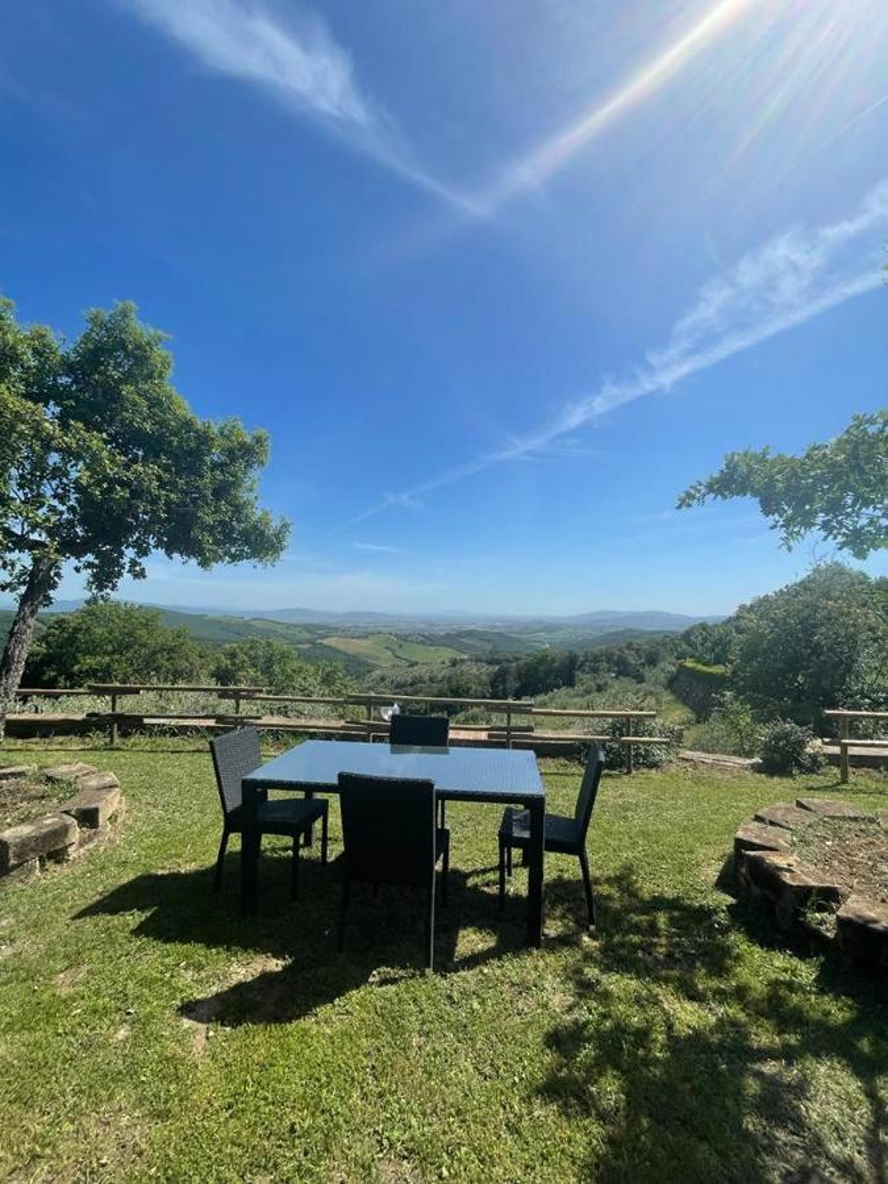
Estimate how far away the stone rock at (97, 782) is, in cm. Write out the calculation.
Endpoints: (78, 788), (119, 783)
Real size ≈ 38.7 cm
Size in the image = √((119 − 78)² + (788 − 783)²) = 41 px
Focal length ≈ 510 px
Distance from the camera = focal length × real size ÷ size in the image = 510 × 38.7 ÷ 41 = 481.4 cm
